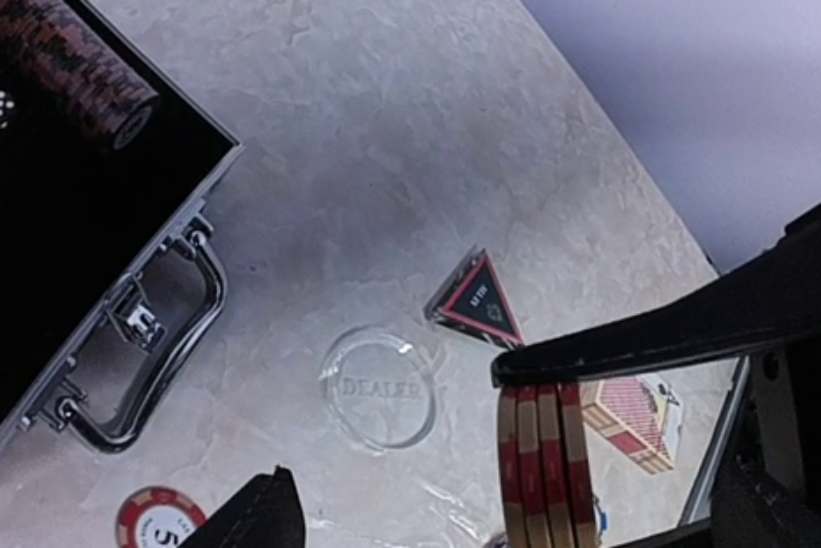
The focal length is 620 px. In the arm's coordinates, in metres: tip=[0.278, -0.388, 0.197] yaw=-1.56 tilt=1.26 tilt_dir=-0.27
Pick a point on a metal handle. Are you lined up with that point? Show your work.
Metal handle: at (111, 436)
Spot straight below the gripper: (506, 506)
Offset right in the picture: about -0.049 m
Offset up in the picture: about 0.037 m
Picture right, in the arm's axes = (cos(yaw), sin(yaw)) = (cos(-1.56), sin(-1.56)) = (0.011, -1.000)
Picture up, in the arm's axes = (-sin(yaw), cos(yaw)) = (1.000, 0.011)
Move = offset right * picture right + offset up * picture up = -0.049 * (0.011, -1.000) + 0.037 * (1.000, 0.011) = (0.036, 0.049) m
Goal = tip + move = (0.278, -0.388) + (0.036, 0.049) = (0.314, -0.339) m
Length of the move = sqrt(0.036^2 + 0.049^2) = 0.061 m
Lined up (within 0.02 m)? 0.061 >= 0.02, so no
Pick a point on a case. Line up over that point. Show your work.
Case: at (51, 224)
Spot straight below the gripper: (506, 506)
Offset right in the picture: about -0.102 m
Offset up in the picture: about 0.113 m
Picture right, in the arm's axes = (cos(yaw), sin(yaw)) = (cos(-1.56), sin(-1.56)) = (0.011, -1.000)
Picture up, in the arm's axes = (-sin(yaw), cos(yaw)) = (1.000, 0.011)
Move = offset right * picture right + offset up * picture up = -0.102 * (0.011, -1.000) + 0.113 * (1.000, 0.011) = (0.112, 0.103) m
Goal = tip + move = (0.278, -0.388) + (0.112, 0.103) = (0.390, -0.285) m
Length of the move = sqrt(0.112^2 + 0.103^2) = 0.152 m
Already lined up (within 0.02 m)? 0.152 >= 0.02, so no
